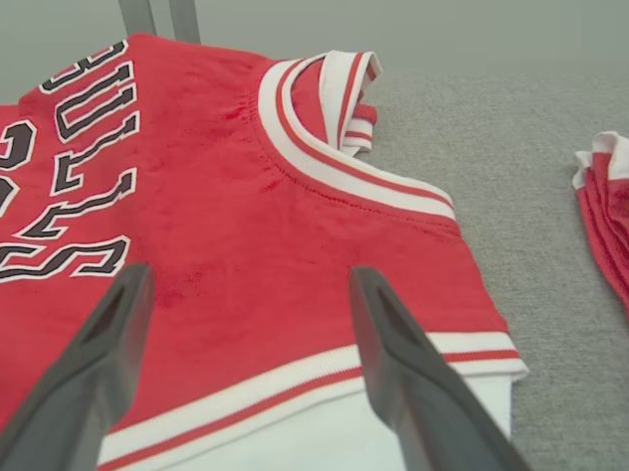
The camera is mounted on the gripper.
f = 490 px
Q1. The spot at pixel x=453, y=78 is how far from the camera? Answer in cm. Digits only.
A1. 36.4

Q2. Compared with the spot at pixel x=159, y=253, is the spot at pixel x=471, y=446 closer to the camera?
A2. yes

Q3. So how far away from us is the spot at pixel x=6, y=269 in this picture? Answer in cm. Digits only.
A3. 19.3

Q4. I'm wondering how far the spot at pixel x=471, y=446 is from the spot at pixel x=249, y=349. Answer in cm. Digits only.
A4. 10.9

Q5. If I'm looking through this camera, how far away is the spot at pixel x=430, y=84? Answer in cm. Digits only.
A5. 35.4

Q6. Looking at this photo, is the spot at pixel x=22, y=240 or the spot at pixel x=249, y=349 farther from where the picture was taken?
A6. spot at pixel x=22, y=240

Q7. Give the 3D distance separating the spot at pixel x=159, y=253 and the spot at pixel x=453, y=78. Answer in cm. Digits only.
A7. 26.1

